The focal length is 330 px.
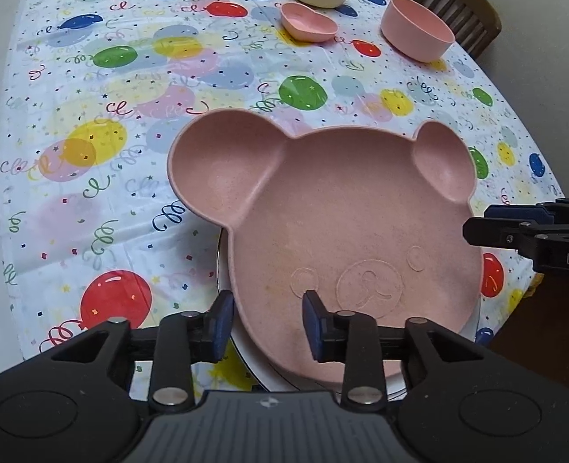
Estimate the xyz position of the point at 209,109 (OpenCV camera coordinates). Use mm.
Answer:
(-63, -103, 261)

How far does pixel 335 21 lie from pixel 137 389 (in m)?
0.47

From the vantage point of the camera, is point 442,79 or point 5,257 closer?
point 5,257

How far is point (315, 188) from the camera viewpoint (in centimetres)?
19.6

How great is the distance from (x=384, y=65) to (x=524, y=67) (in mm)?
900

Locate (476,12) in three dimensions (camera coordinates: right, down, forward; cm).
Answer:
(68.8, -75.3, 82.6)

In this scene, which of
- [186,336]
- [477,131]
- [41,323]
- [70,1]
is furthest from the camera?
[477,131]

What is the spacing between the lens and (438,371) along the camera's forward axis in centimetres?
6.7

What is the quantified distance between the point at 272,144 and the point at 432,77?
35.1 centimetres

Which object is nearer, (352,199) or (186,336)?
(186,336)

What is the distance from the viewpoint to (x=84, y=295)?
177mm

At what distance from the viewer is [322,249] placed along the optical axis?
19.3cm

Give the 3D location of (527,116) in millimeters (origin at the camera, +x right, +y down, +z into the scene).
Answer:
(864, -389, 883)

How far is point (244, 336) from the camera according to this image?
0.15 m

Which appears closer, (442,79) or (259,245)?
(259,245)

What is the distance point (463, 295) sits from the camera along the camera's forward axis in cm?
20.2

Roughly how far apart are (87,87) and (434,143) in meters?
0.29

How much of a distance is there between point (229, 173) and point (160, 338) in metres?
0.11

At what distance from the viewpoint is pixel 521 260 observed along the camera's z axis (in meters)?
0.31

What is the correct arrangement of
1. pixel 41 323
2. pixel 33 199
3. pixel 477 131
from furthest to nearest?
pixel 477 131 → pixel 33 199 → pixel 41 323

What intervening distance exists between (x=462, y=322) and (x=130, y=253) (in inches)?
8.72

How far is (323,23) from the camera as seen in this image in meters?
0.35

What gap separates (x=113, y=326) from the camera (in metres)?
0.08
